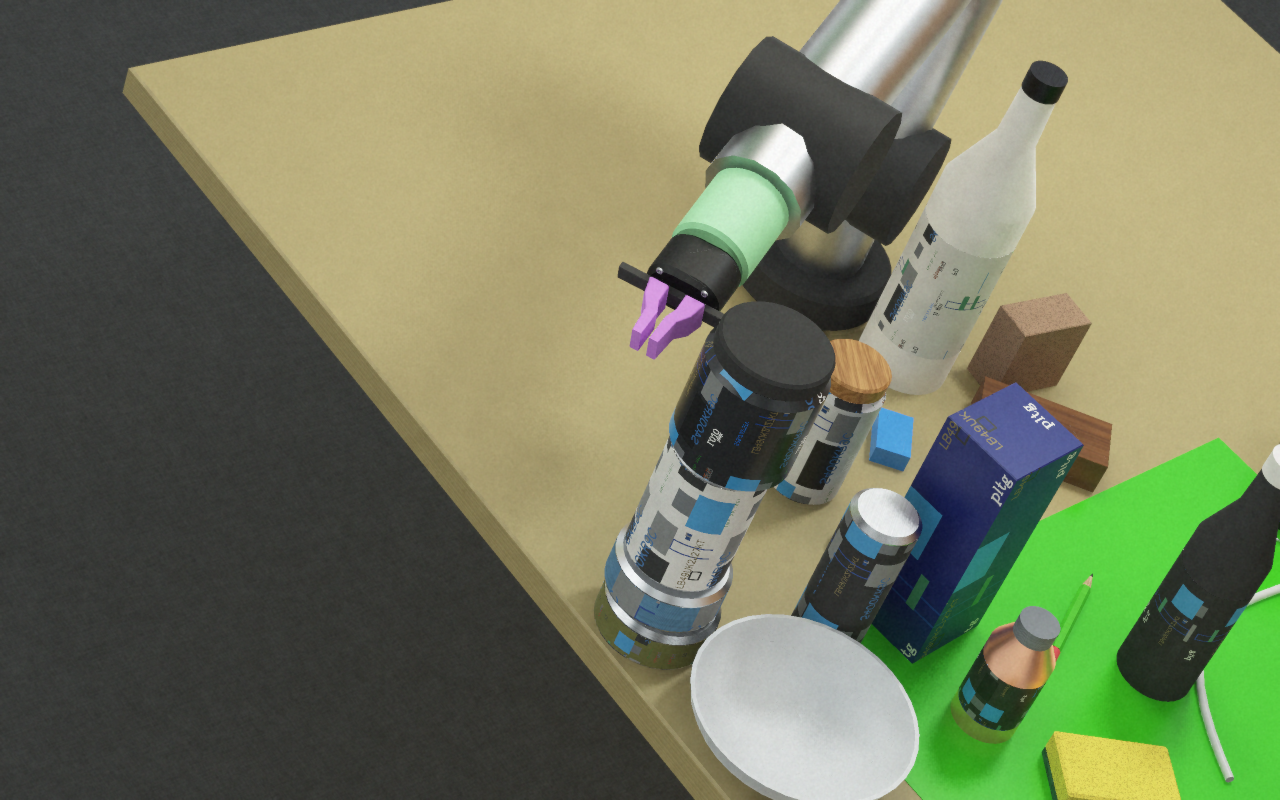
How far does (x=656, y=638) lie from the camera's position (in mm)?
1984

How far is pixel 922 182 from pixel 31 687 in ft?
3.113

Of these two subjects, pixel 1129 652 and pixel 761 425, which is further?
pixel 1129 652

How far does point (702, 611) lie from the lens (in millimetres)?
1976

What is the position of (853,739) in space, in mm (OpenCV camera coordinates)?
(148, 235, 2009)

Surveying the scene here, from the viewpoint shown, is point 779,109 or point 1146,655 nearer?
point 779,109

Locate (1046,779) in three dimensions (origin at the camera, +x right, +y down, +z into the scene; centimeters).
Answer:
(28.7, 26.8, 204.8)

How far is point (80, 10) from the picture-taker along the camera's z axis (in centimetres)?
332.0

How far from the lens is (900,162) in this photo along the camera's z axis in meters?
2.229

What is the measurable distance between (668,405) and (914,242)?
0.230m

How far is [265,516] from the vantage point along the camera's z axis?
112.28 inches

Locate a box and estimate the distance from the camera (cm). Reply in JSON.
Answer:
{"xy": [1030, 342], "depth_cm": 229.5}

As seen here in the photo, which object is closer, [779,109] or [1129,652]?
[779,109]

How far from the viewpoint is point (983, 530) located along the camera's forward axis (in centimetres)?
199.6

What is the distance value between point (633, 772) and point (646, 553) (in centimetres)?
84.8

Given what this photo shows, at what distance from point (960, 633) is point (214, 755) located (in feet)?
2.667

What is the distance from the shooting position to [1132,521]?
2278 mm

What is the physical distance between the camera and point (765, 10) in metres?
2.628
